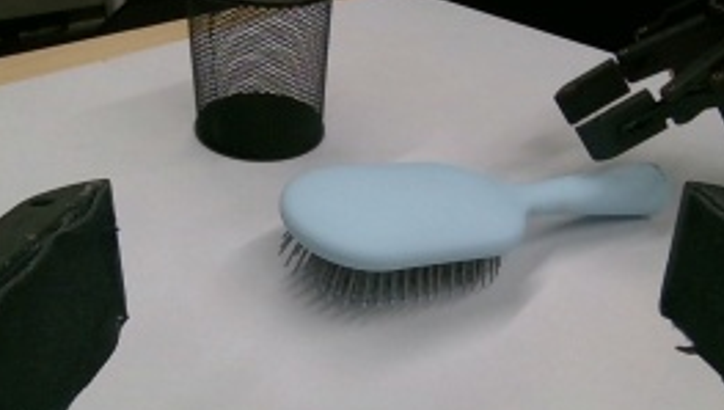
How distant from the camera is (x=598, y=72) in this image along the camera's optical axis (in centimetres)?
35.8

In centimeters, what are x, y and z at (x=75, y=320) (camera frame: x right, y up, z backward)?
(-3.8, -1.5, -7.8)

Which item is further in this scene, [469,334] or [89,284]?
[469,334]

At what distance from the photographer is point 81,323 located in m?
0.080

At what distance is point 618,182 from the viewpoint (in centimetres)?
33.3

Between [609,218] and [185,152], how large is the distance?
255mm

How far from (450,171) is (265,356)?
130 millimetres

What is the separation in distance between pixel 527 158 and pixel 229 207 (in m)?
0.202

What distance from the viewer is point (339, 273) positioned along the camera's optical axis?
28.5 cm

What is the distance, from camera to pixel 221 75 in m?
0.331

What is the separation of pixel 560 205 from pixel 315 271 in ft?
0.434

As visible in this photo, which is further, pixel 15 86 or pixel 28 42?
pixel 28 42

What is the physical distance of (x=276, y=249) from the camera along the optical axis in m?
0.296

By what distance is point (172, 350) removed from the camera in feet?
0.778

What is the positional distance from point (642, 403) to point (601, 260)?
3.66 inches

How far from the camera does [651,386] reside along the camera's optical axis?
0.819 ft

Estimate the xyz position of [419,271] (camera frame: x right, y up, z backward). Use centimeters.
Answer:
(2.8, -3.2, -29.4)

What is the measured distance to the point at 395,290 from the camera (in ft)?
0.921

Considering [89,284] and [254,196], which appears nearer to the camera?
[89,284]

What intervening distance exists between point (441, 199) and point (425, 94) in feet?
0.689

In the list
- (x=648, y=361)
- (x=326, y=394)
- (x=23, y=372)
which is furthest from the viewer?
(x=648, y=361)

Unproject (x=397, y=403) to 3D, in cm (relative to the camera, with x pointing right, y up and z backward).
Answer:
(1.4, -7.6, -22.9)

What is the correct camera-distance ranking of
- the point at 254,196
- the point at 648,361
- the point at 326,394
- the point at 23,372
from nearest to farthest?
1. the point at 23,372
2. the point at 326,394
3. the point at 648,361
4. the point at 254,196
